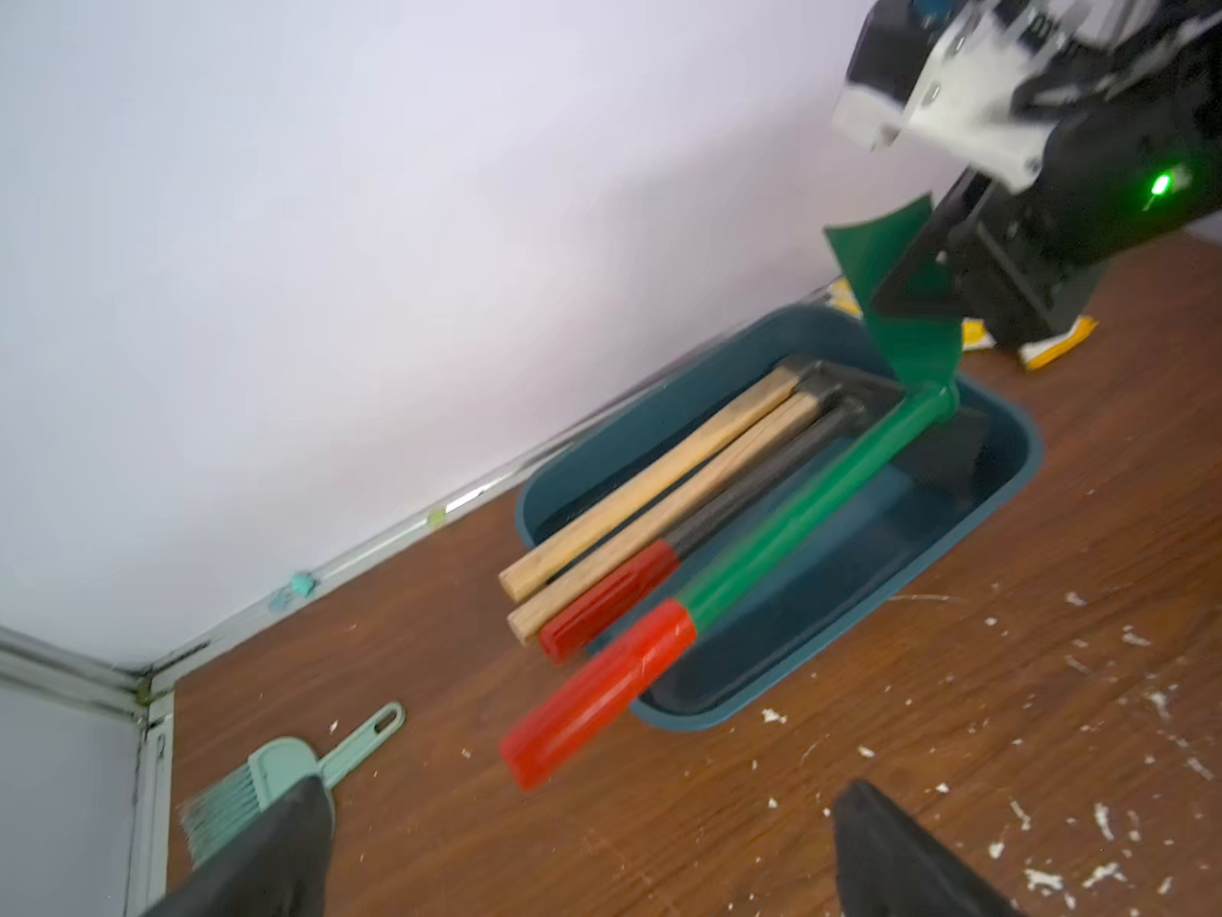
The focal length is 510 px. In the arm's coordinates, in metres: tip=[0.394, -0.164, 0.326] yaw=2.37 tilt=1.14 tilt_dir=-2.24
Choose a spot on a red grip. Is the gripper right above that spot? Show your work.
Red grip: at (612, 679)
Going straight down, the gripper lands at: (684, 890)
Error right in the picture ~ -0.013 m
Error up in the picture ~ 0.066 m
Picture right, in the arm's axes = (cos(yaw), sin(yaw)) = (cos(2.37), sin(2.37)) = (-0.717, 0.697)
Picture up, in the arm's axes = (-sin(yaw), cos(yaw)) = (-0.697, -0.717)
Move = error right * picture right + error up * picture up = -0.013 * (-0.717, 0.697) + 0.066 * (-0.697, -0.717) = (-0.037, -0.056) m
Target = tip + move = (0.394, -0.164) + (-0.037, -0.056) = (0.357, -0.220) m
Length of the move = sqrt((-0.037)**2 + (-0.056)**2) = 0.067 m
Lined up (within 0.02 m)? 0.067 >= 0.02, so no
